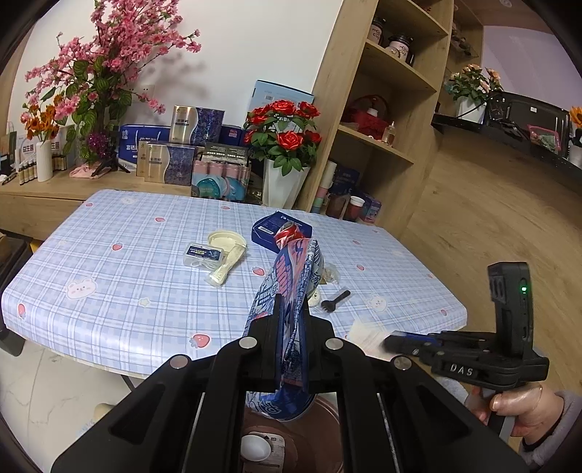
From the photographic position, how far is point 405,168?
888 mm

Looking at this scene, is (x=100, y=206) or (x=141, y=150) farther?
(x=141, y=150)

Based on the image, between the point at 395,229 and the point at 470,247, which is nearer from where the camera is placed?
the point at 470,247

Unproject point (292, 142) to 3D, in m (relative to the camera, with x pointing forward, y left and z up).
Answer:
(0.649, -0.010, 0.309)

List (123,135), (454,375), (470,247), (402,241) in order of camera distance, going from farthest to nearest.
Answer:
(402,241)
(123,135)
(470,247)
(454,375)

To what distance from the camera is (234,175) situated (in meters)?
0.722

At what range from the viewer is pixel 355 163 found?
3.748 ft

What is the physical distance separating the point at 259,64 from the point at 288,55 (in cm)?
14.9

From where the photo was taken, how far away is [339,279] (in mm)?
523

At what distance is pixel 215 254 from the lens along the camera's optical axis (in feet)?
1.400

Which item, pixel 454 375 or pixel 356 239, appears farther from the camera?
pixel 356 239

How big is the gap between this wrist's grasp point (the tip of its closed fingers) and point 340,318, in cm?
31.7

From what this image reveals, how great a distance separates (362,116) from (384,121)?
0.193 meters

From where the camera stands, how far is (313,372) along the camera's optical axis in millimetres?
64

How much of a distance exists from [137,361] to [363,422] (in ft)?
1.042

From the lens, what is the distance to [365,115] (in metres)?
0.886

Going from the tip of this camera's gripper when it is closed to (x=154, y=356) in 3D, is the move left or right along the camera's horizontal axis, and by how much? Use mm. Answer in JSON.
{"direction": "left", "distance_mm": 186}

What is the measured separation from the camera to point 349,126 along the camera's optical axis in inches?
28.98

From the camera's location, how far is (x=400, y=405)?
0.044 meters

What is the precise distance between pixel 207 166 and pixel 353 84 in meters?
0.830

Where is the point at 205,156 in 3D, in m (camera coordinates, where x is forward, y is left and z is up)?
(0.785, 0.326, 0.330)

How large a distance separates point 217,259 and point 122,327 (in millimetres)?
224

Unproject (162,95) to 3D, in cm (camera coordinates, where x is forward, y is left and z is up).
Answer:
(76.6, 60.1, 69.6)

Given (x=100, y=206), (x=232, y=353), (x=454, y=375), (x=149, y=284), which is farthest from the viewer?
(x=100, y=206)

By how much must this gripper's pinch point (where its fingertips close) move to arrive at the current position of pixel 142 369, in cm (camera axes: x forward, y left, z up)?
(9.1, 20.3, -14.1)

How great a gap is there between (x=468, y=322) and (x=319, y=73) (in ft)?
4.185

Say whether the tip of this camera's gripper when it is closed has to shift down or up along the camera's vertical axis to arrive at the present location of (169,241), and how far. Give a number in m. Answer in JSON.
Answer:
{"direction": "up", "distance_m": 0.037}
